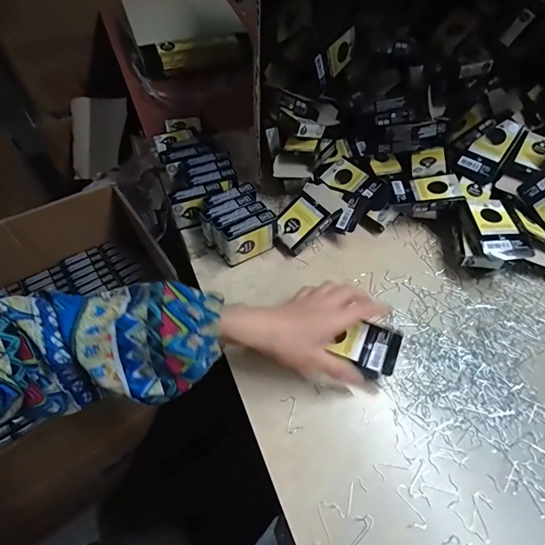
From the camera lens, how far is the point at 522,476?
1.142ft

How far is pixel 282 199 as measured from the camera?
0.582 m

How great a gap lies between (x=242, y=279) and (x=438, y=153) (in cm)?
34.8

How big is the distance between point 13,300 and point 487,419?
0.461m

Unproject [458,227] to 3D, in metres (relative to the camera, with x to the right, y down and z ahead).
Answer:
(0.247, -0.059, 0.493)

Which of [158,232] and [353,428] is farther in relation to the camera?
[158,232]

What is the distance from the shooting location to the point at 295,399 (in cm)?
39.1

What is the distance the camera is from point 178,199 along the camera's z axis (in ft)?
1.640

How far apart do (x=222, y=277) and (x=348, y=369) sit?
19.9 cm

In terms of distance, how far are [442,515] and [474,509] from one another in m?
0.030

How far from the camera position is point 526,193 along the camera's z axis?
48.9 centimetres

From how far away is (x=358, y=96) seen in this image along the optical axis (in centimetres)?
53.7

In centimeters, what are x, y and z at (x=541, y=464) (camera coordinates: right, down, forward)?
(25.7, 18.4, 35.4)

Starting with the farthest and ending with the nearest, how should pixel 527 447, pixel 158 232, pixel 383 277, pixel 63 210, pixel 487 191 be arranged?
pixel 158 232 → pixel 63 210 → pixel 487 191 → pixel 383 277 → pixel 527 447

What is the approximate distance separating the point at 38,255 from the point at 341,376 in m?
0.576

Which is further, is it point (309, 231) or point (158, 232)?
point (158, 232)

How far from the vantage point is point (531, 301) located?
0.468 m

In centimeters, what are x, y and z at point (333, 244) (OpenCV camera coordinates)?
(8.6, -4.0, 52.6)

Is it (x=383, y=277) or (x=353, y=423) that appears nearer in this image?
(x=353, y=423)

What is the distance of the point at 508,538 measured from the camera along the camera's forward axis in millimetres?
319

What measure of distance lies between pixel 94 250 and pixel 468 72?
706 mm

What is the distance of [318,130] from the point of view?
0.530m

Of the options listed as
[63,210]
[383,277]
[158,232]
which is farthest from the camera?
[158,232]
